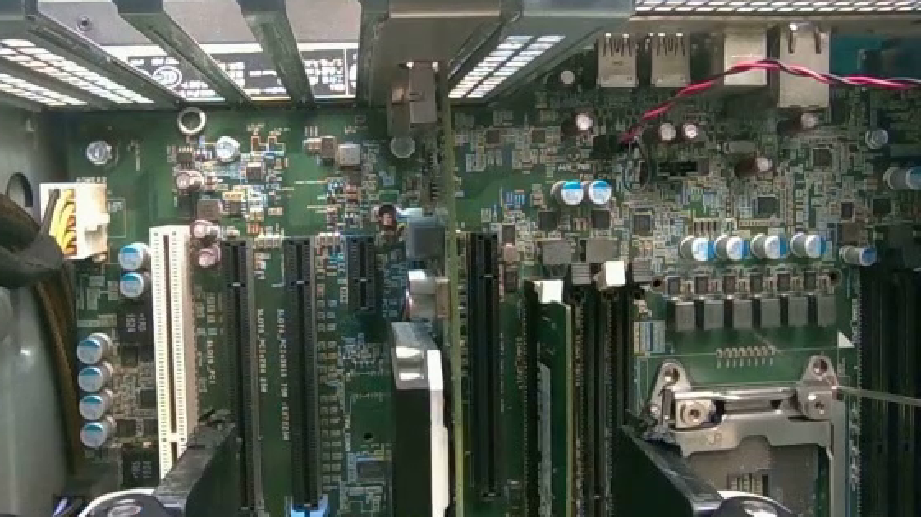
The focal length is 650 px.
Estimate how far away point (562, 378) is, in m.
0.197
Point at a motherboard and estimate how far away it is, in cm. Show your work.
Location: (667, 279)
Edges: (79, 357), (883, 316)
Size in pixels = √((883 − 79)² + (357 − 316)²) = 805 px
Physical size ≈ 27.9 cm
Distance from the camera = focal length × physical size ÷ size in pixels = 650 × 27.9 ÷ 805 = 22.5 cm
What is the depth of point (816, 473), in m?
0.231
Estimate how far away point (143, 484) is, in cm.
21.3
